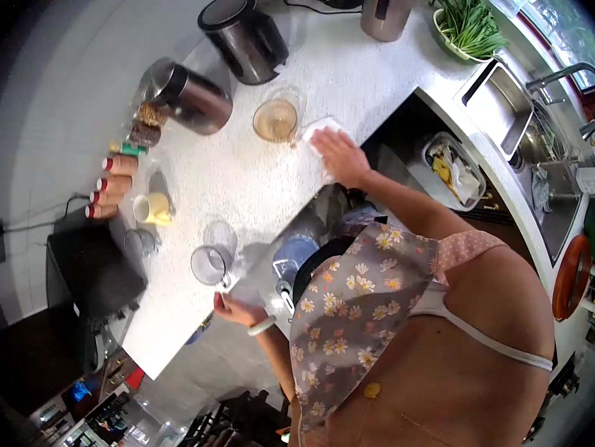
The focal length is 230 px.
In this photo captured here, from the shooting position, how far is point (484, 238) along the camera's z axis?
175mm

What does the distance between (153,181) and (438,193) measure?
0.924 m

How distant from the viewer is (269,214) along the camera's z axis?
1.918 feet

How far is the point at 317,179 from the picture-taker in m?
0.559

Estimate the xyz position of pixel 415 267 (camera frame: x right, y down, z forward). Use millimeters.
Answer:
(113, 42, 196)

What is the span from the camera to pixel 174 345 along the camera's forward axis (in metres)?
0.684

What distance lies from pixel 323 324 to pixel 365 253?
111 mm

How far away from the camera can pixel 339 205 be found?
1276mm

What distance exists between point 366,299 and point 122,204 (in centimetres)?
84.9

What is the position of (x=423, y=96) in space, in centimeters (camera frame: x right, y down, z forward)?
(34.9, -36.1, 49.7)

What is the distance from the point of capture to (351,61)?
1.665 ft

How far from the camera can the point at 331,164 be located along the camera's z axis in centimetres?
52.5

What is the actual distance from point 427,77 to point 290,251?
3.018 feet

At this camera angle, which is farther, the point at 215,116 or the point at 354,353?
the point at 215,116

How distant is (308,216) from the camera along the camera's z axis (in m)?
1.345

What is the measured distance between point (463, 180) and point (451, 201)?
0.306 feet

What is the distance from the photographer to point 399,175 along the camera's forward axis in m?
1.230

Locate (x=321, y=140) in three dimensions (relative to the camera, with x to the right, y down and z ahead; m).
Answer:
(0.058, -0.205, 0.537)

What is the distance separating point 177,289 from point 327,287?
1.946ft
